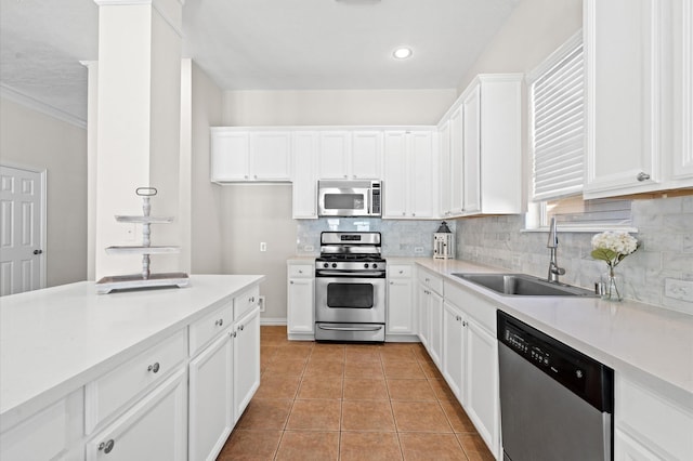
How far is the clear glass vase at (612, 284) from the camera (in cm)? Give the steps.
Opposite edges: (615, 267), (612, 301)
Real size ~ 15.8 cm
Size in pixels = sqrt((615 - 612)**2 + (301 - 267)**2) = 34 px
Focal length ~ 350 px
Depth = focal length * real size / size in pixels = 350 * 15.8 / 34 = 162.6 cm
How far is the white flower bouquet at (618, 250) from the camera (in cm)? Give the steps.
Opposite edges: (591, 246), (640, 246)
Real size ~ 20.9 cm
Size in pixels = 640 - 591 = 49 px
Depth = focal length * real size / size in pixels = 350 * 20.9 / 49 = 149.3 cm
